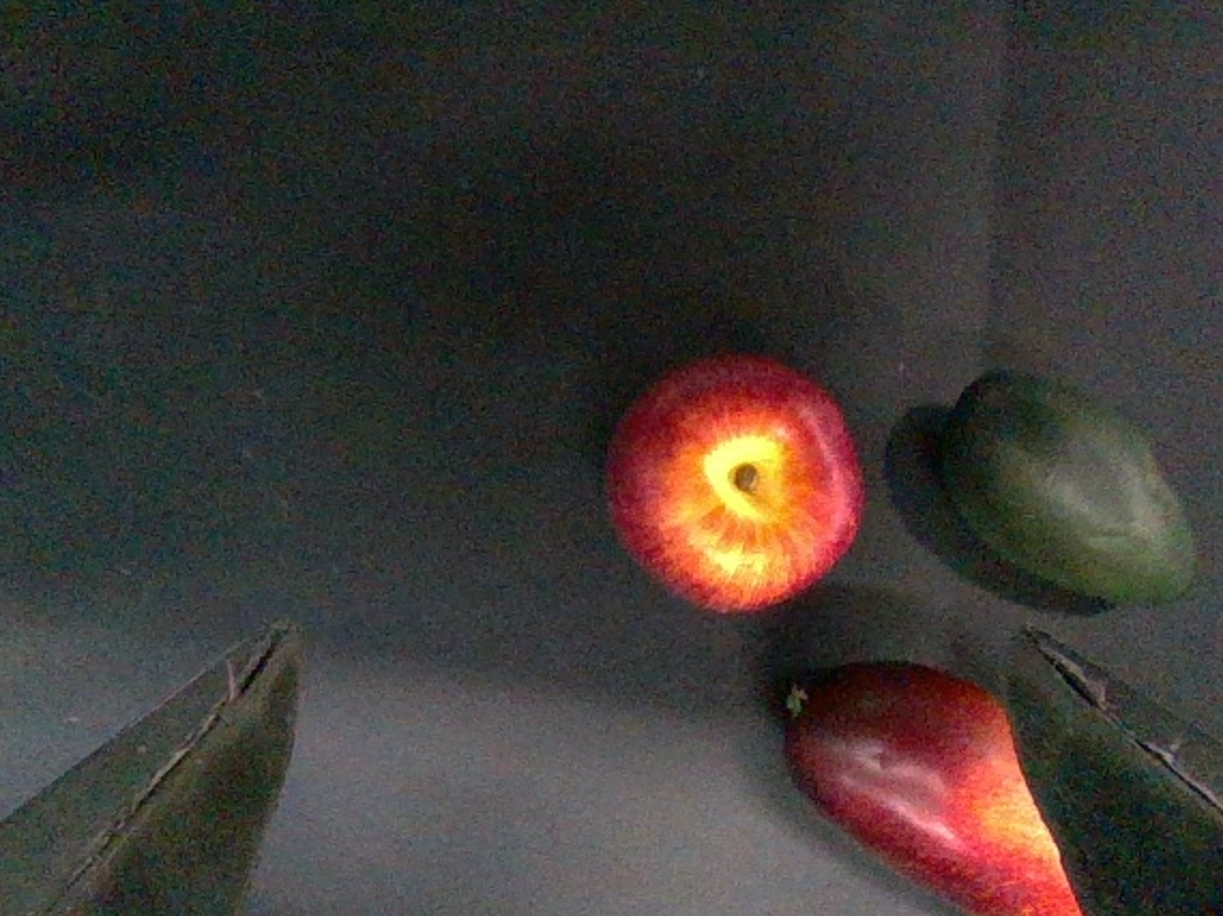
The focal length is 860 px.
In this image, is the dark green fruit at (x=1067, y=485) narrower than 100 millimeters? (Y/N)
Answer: Y
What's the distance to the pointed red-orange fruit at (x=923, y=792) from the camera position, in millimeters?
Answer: approx. 247 millimeters
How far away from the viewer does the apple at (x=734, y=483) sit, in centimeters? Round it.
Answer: approx. 26 centimeters
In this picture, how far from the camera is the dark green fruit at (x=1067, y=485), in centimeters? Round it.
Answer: approx. 28 centimeters
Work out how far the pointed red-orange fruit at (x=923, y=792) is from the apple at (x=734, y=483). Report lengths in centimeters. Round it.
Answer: approx. 10 centimeters
